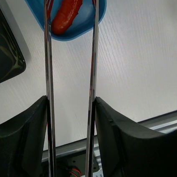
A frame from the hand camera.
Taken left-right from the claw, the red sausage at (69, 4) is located 6 millimetres left.
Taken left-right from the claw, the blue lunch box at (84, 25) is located 17 millimetres right.
